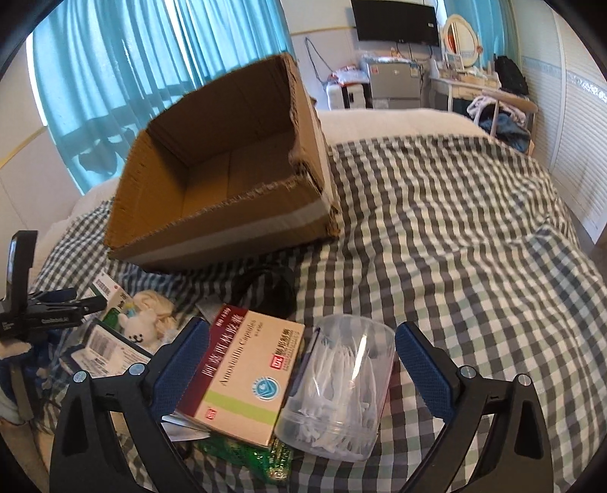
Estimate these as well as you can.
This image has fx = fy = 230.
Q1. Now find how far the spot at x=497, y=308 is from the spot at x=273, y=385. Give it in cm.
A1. 18.0 centimeters

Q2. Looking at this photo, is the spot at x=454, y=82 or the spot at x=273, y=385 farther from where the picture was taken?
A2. the spot at x=454, y=82

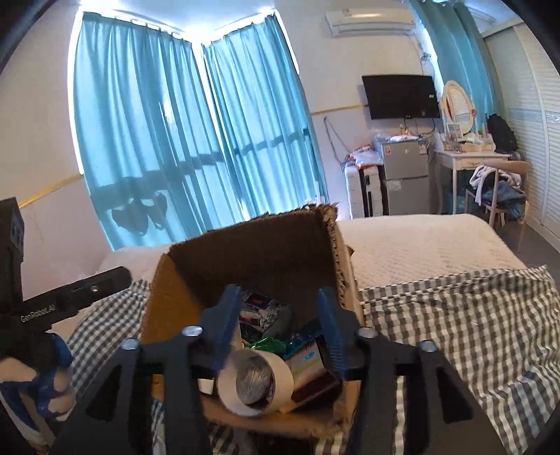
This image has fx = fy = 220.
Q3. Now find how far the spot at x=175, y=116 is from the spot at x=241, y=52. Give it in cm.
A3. 111.0 centimeters

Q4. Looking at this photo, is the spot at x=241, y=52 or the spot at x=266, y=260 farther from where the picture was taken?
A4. the spot at x=241, y=52

